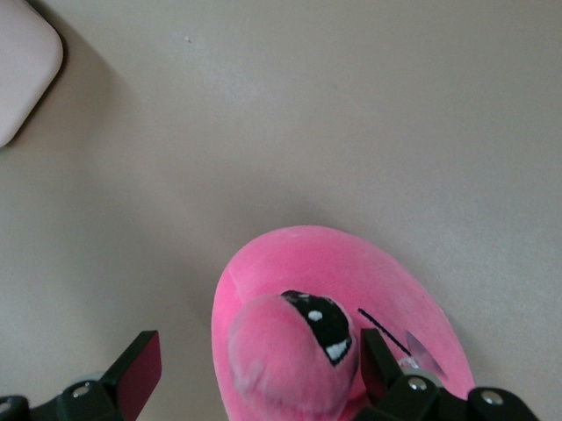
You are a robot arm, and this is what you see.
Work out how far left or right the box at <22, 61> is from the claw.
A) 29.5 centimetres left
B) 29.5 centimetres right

A

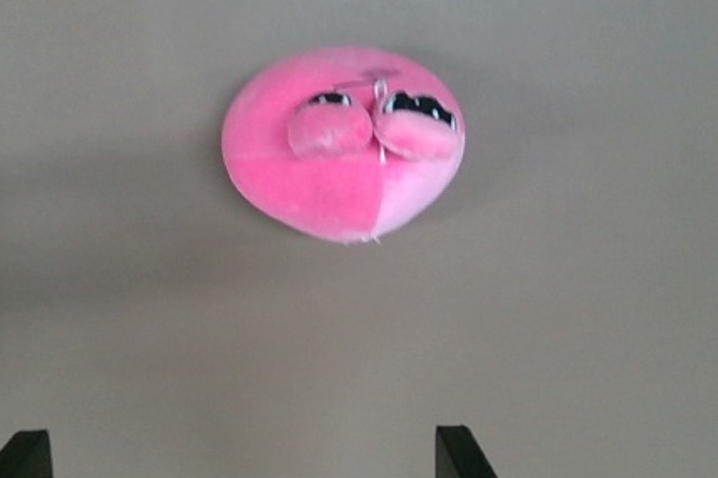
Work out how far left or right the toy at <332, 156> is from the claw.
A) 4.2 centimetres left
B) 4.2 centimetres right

B

